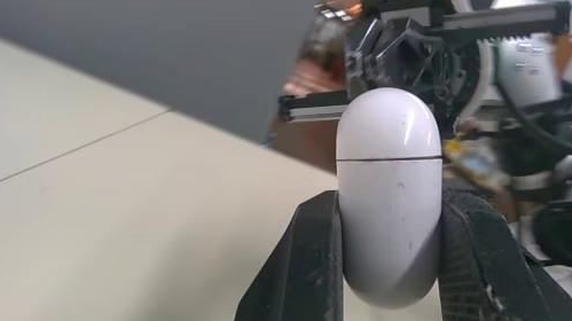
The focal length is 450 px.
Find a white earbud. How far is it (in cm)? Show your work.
Location: (388, 145)
Edges: (389, 88), (389, 307)
Size in pixels = 307 − 88 = 219 px
Physical size ≈ 4.2 cm
Depth = focal length × physical size ÷ size in pixels = 450 × 4.2 ÷ 219 = 8.6 cm
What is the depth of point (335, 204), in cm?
9.0
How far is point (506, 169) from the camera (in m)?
0.366
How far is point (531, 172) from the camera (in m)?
0.357
